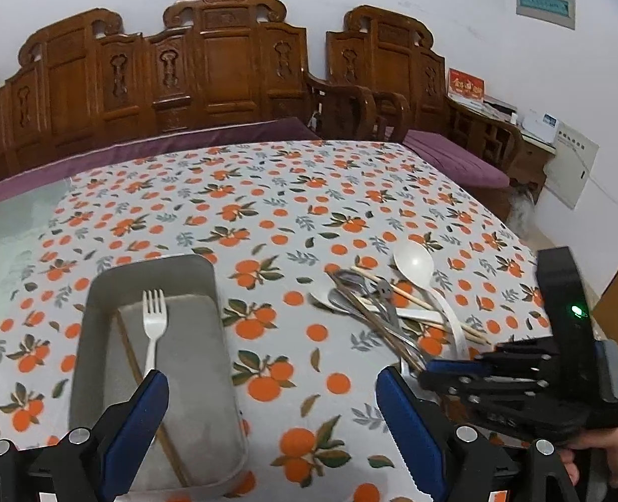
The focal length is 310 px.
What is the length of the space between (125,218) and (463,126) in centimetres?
158.7

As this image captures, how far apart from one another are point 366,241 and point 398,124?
0.642m

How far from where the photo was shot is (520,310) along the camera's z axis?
347 mm

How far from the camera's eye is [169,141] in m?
1.029

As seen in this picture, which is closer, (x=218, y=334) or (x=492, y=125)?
(x=218, y=334)

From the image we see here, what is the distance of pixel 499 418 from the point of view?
0.142m

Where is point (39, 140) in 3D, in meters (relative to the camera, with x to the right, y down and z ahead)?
(-1.154, -0.552, 0.903)

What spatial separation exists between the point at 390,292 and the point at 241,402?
7.81 inches

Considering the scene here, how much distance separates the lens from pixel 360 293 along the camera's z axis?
33.6cm

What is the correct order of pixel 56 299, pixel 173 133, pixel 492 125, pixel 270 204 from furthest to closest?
pixel 492 125 > pixel 173 133 > pixel 270 204 > pixel 56 299

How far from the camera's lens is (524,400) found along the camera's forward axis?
0.140 meters

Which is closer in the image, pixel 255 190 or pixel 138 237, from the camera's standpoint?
pixel 138 237

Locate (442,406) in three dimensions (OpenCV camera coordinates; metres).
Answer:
(0.125, 0.135, 0.233)

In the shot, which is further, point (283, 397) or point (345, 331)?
point (345, 331)

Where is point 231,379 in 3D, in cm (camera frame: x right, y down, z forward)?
(-6.4, 10.7, 23.5)

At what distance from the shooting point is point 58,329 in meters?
0.243

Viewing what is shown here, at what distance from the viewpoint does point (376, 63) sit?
130.2 centimetres

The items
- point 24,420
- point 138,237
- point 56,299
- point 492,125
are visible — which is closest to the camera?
point 24,420

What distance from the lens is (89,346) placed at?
0.198 metres

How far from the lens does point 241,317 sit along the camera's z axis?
0.959ft

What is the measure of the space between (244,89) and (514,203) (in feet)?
5.024

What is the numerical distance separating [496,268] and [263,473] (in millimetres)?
423

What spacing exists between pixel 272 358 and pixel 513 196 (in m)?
1.755
